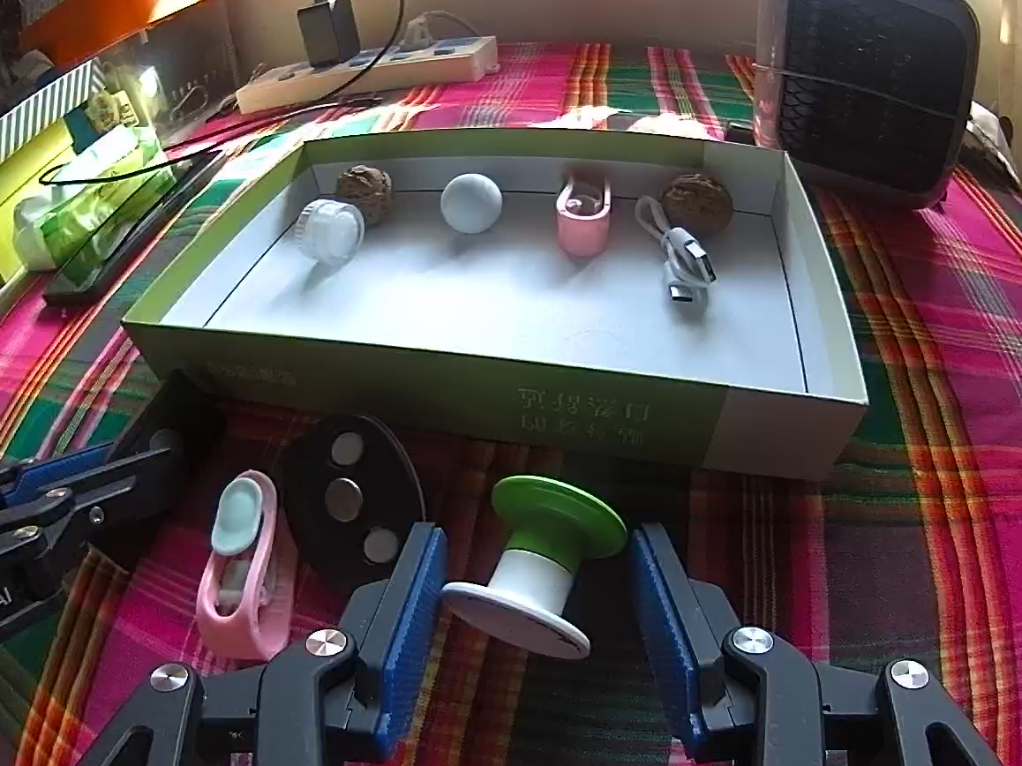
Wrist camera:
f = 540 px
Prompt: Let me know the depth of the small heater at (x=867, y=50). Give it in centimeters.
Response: 17.8 cm

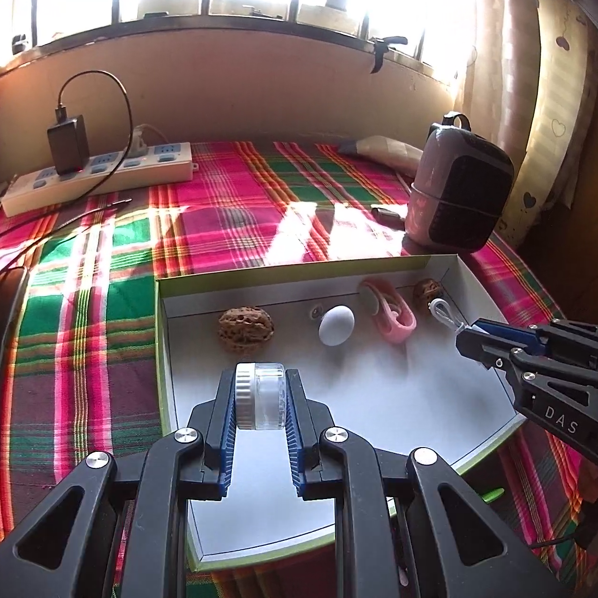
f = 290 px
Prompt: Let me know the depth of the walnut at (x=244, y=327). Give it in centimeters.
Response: 15.2 cm

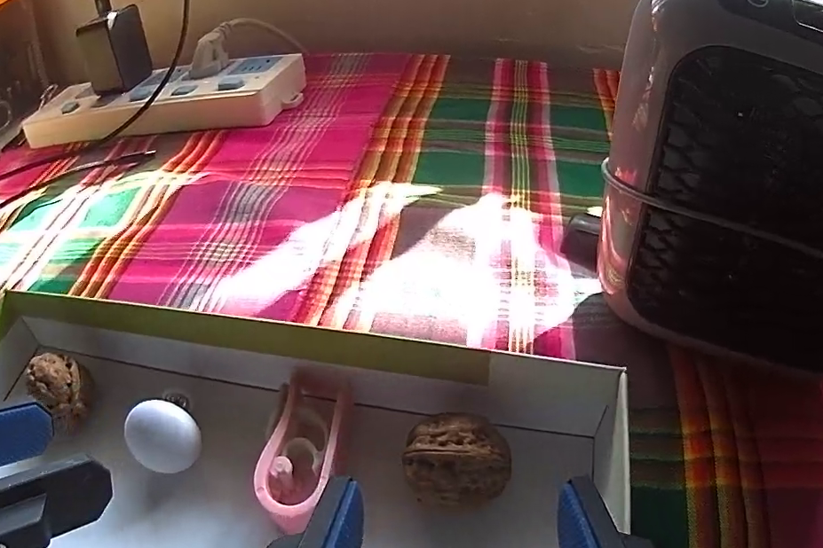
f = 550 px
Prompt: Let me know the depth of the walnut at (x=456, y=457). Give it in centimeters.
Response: 14.0 cm

